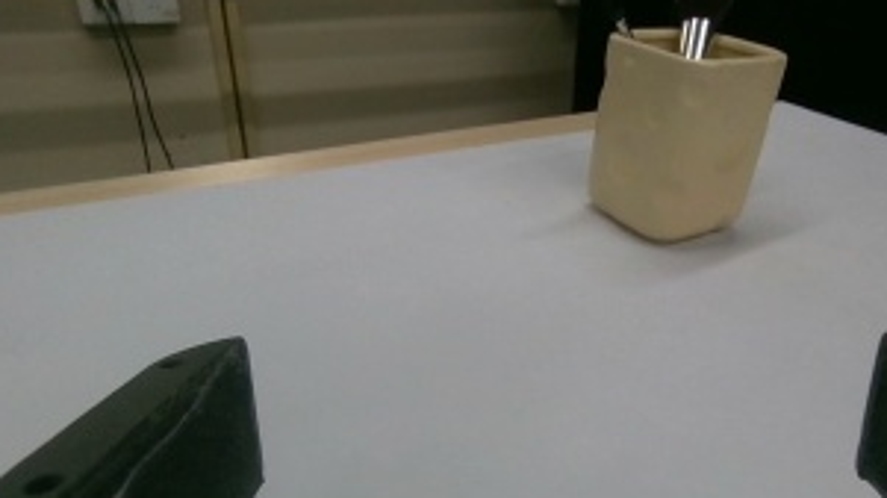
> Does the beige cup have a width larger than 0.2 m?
no
